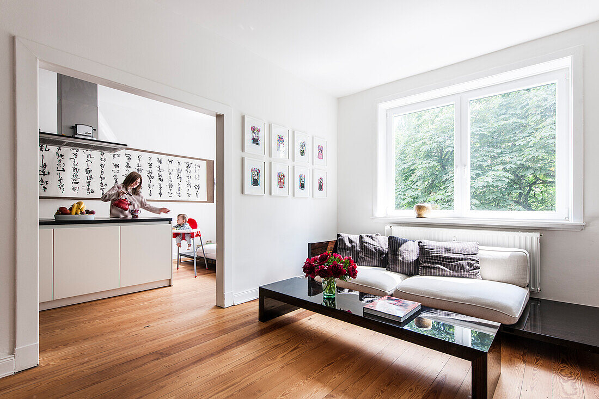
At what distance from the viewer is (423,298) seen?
8.55ft

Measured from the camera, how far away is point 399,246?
135 inches

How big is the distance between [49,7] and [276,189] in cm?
247

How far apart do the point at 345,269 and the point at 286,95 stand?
246 centimetres

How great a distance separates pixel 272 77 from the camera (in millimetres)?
3707

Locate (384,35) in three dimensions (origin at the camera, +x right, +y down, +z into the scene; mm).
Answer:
(838, -1612, 3043)

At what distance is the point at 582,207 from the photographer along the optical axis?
9.30 ft

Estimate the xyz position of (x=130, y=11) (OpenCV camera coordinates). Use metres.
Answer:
(-1.35, -1.50, 2.47)

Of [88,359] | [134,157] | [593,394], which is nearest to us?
[593,394]

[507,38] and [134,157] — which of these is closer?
[507,38]

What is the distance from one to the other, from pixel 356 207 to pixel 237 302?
217cm

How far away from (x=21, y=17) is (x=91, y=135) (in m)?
2.32

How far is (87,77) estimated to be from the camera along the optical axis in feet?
7.48

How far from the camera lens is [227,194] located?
3.17 metres

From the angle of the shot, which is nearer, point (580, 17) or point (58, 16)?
point (58, 16)

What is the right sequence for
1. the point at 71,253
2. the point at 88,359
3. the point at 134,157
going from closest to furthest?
the point at 88,359 → the point at 71,253 → the point at 134,157

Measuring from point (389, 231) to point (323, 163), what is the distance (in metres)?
1.32

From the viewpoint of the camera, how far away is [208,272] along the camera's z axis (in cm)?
505

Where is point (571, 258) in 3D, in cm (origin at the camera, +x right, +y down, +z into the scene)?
(254, 55, 288)

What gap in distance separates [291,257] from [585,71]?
3.53 m

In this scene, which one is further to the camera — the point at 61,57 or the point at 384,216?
the point at 384,216

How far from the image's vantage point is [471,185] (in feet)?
11.8

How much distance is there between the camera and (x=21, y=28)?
197cm
